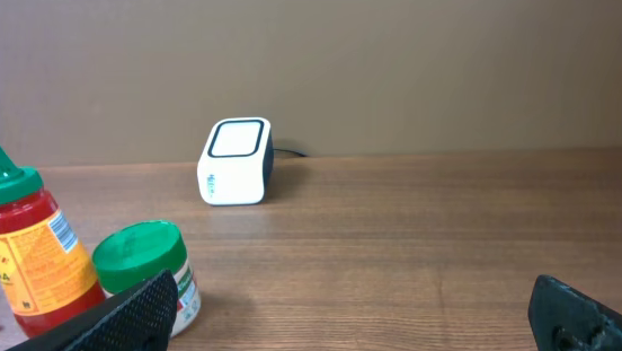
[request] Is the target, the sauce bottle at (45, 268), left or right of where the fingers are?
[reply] The answer is left.
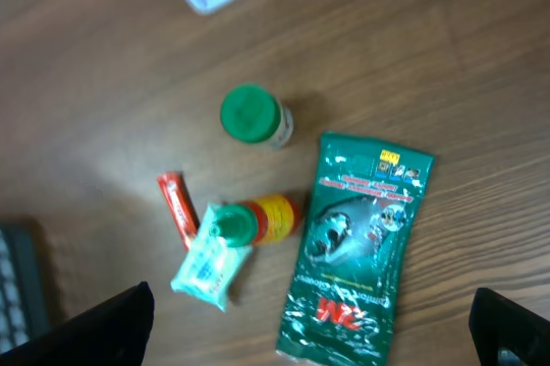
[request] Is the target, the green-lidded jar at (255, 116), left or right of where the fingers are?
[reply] The answer is left.
